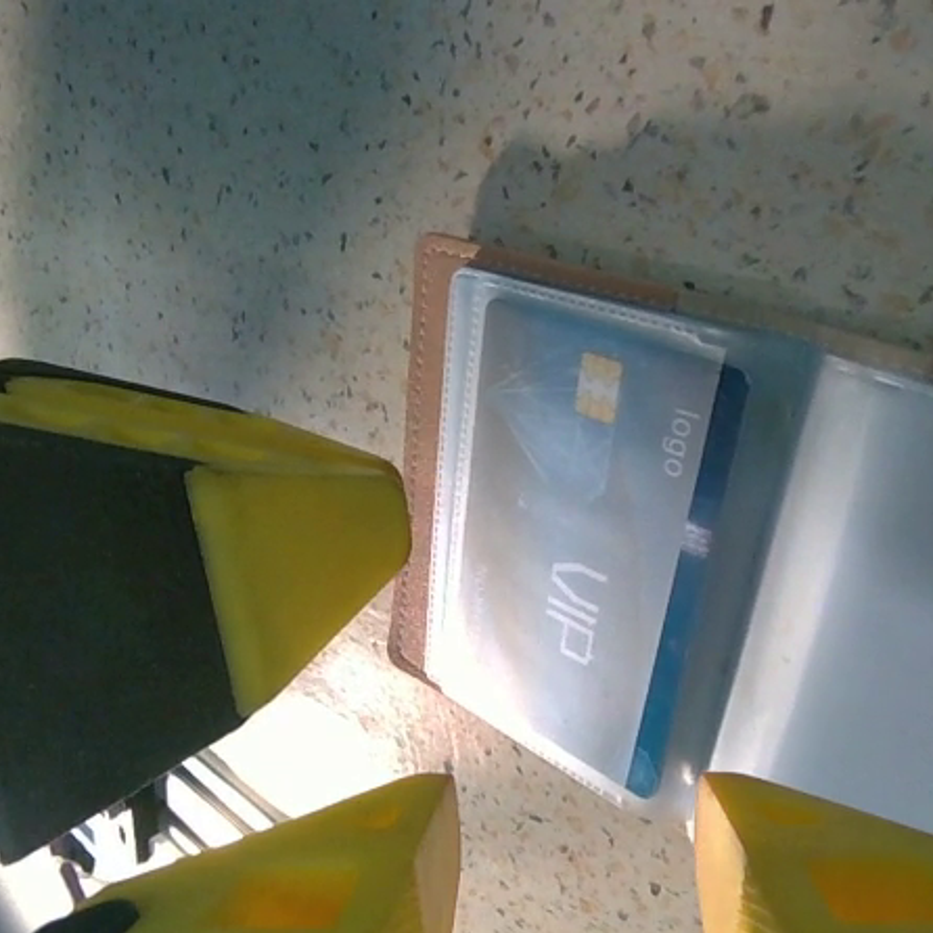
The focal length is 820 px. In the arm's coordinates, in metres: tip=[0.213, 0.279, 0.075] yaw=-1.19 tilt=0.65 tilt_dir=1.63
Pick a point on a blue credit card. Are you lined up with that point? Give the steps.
Blue credit card: pixel (731, 402)
Where the gripper would land, going straight down: (772, 643)
Offset right in the image ≈ -0.008 m
Offset up in the image ≈ 0.040 m
Image right, in the arm's axes = (cos(yaw), sin(yaw)) = (cos(-1.19), sin(-1.19)) = (0.372, -0.928)
Image up, in the arm's axes = (-sin(yaw), cos(yaw)) = (0.928, 0.372)
Move = offset right × image right + offset up × image up = -0.008 × (0.372, -0.928) + 0.040 × (0.928, 0.372) = (0.034, 0.022) m
Target = tip + move = (0.213, 0.279) + (0.034, 0.022) = (0.247, 0.301) m
Distance to move = √(0.034² + 0.022²) = 0.040 m
Lined up (within 0.02 m)? 0.040 ≥ 0.02, so no
